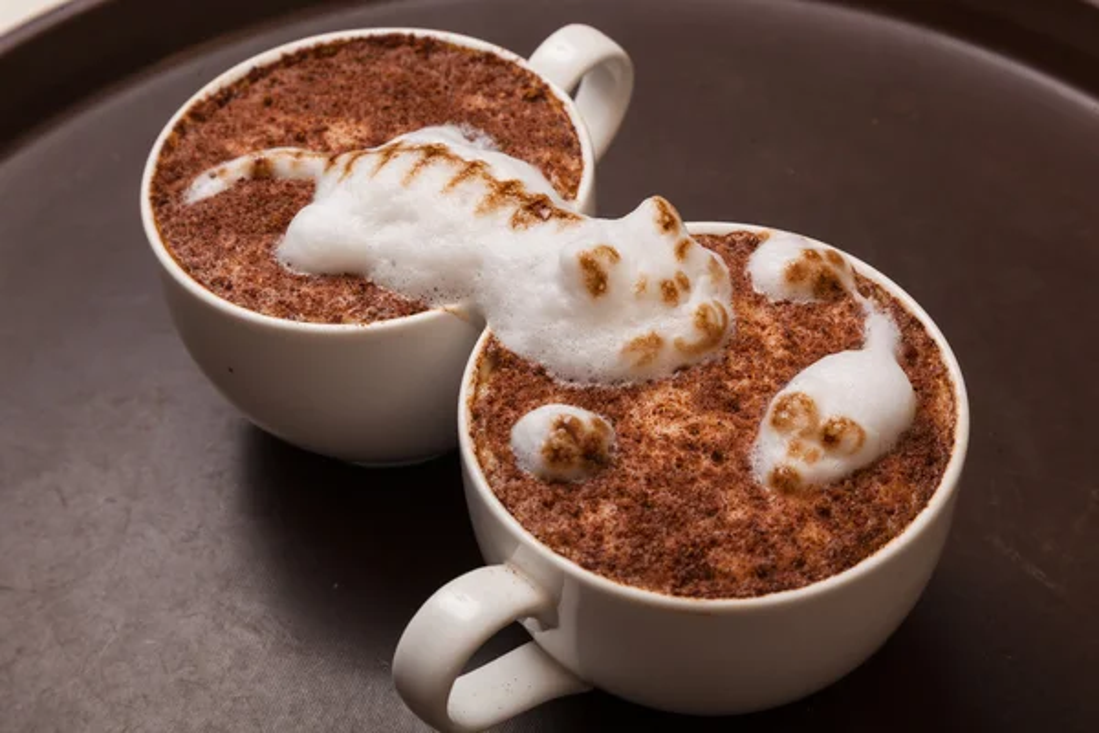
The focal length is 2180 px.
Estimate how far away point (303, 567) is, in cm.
51.3
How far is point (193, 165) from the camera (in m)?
0.528
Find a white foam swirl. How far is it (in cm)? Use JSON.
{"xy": [504, 251], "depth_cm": 48.6}
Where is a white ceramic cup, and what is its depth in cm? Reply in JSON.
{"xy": [652, 620], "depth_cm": 42.4}
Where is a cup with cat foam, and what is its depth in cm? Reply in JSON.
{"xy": [383, 356], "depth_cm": 48.2}
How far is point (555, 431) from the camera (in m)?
0.447
